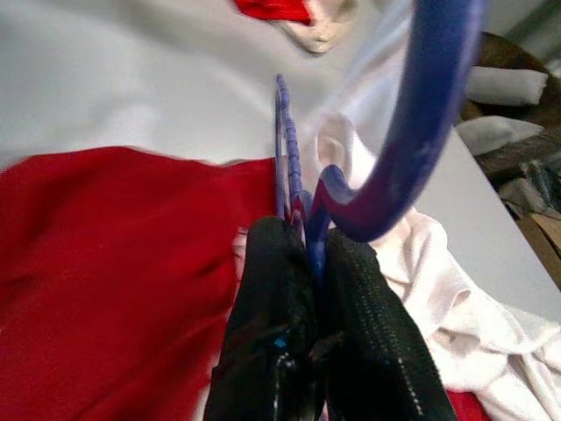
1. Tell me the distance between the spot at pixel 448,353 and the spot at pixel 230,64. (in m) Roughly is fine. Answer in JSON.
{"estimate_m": 0.34}
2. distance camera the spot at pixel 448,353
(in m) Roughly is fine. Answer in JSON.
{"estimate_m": 0.24}
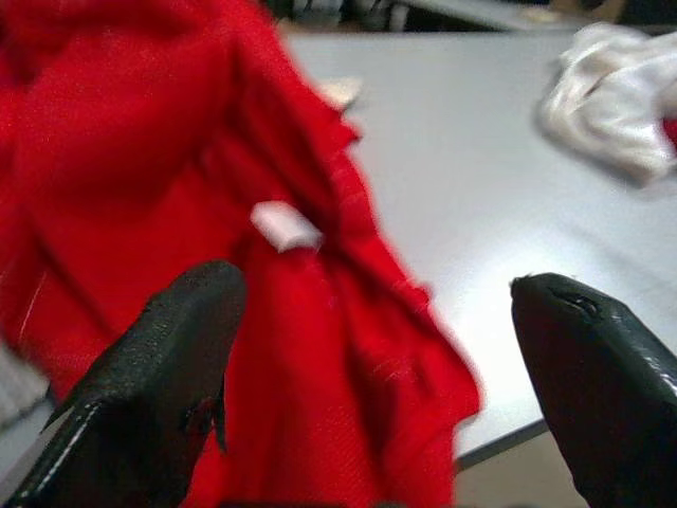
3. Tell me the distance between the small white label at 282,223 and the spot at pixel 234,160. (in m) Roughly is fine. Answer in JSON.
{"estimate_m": 0.04}
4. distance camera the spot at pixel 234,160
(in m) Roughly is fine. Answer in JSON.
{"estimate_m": 0.20}
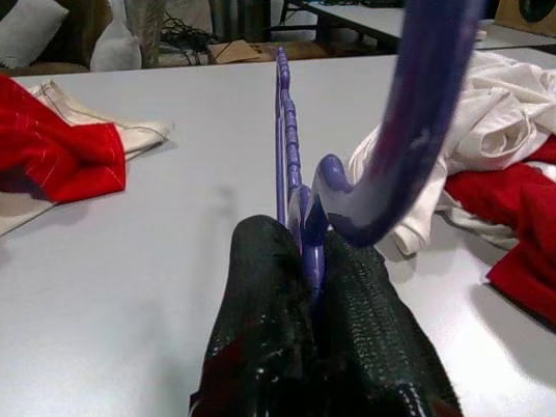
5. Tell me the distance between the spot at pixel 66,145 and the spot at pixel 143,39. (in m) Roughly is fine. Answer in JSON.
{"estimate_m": 1.07}
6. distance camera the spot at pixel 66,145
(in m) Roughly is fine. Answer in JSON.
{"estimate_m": 0.36}
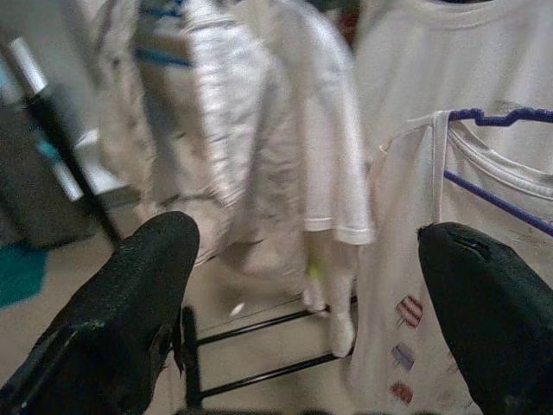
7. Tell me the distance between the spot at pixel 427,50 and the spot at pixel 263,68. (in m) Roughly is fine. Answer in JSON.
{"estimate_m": 0.31}
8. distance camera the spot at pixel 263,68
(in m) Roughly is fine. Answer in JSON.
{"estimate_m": 0.37}
